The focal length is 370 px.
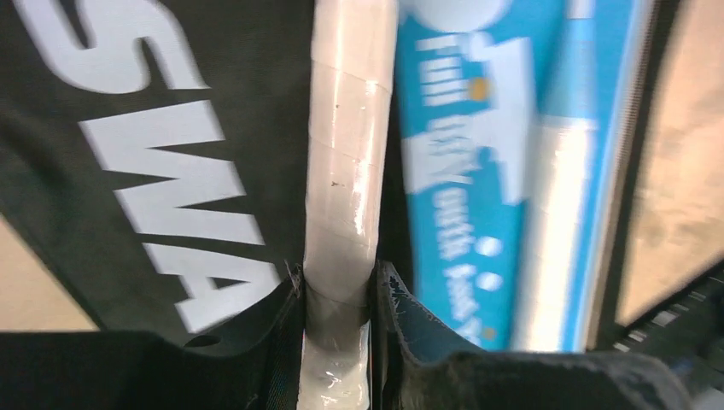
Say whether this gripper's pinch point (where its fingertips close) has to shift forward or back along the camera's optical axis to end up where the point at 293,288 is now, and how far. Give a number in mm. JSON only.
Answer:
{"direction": "back", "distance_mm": 37}

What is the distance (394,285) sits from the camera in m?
0.115

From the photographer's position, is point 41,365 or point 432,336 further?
point 432,336

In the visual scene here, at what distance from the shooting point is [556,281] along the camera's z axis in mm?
208

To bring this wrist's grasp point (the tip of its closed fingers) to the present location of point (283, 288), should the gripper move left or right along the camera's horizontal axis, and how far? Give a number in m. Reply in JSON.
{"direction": "left", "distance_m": 0.018}

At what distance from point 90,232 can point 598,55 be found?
25.3 cm

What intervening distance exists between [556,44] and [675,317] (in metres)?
0.254

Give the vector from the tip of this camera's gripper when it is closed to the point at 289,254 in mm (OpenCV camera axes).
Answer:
(-29, -3, 28)

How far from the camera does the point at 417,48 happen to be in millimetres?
161

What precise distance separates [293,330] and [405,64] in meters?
0.122

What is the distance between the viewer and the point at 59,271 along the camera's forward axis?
0.154 meters

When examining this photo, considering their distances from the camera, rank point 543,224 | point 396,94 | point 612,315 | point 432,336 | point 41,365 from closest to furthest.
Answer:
point 41,365 < point 432,336 < point 396,94 < point 543,224 < point 612,315

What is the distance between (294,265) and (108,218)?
82 mm

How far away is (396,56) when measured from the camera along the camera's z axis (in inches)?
6.28

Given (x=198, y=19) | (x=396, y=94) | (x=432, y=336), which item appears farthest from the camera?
(x=396, y=94)

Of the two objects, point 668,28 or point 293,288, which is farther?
point 668,28

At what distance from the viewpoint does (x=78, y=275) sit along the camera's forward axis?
15.6cm

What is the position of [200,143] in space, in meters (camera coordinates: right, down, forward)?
(-0.070, -0.027, 0.153)

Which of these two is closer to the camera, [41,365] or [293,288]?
[41,365]

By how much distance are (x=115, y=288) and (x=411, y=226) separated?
0.139 meters

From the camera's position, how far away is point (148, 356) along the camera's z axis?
36mm

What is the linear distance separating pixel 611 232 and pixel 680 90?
0.314 ft

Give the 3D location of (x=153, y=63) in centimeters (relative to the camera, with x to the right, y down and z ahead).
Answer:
(-8.3, -5.6, 14.0)

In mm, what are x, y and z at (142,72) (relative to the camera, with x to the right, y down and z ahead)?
(-87, -53, 140)

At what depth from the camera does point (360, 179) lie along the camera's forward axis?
0.380ft

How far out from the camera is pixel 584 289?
23.1cm

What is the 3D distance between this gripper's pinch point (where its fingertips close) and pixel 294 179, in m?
0.048
